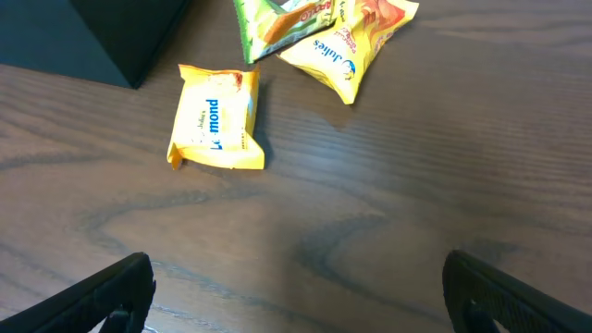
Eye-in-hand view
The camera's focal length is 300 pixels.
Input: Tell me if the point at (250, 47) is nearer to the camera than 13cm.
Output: no
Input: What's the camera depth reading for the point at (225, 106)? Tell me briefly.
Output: Roughly 19.3cm.
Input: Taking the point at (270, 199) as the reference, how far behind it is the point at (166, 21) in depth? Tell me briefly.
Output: The point at (166, 21) is 5.7cm farther back.
